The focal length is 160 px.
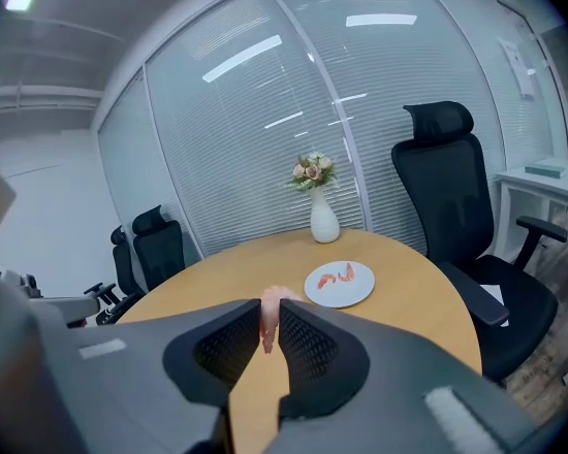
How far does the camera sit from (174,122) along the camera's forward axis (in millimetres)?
751

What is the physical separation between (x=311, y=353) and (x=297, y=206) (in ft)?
2.454

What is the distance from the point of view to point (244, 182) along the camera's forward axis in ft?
2.642

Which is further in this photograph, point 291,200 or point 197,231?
point 197,231

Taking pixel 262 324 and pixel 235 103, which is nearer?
pixel 262 324

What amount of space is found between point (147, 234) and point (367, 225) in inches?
57.48

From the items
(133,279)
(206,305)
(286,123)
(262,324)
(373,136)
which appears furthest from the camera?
(133,279)

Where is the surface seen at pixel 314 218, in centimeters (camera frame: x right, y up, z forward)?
(10.7, 3.1, 54.5)

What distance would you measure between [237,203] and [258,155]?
0.974 ft

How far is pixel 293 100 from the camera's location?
61.4 cm

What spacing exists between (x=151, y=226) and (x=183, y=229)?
0.266m

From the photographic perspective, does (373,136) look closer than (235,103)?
Yes

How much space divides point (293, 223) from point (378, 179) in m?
0.468

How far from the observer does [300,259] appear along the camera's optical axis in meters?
0.498

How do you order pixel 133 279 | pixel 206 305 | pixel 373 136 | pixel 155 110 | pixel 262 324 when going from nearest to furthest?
1. pixel 262 324
2. pixel 206 305
3. pixel 373 136
4. pixel 155 110
5. pixel 133 279

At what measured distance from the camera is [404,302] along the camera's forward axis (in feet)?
0.740

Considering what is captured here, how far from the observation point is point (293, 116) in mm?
642

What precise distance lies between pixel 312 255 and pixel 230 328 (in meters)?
0.452

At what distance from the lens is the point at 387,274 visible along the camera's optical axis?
1.000 ft

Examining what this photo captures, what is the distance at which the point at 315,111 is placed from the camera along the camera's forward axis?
0.616 metres

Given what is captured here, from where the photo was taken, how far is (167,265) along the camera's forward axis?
928 millimetres

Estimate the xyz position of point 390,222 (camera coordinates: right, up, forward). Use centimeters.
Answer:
(53.3, 2.2, 70.5)

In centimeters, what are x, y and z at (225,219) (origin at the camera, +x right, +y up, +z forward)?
(-35.5, 4.7, 90.7)
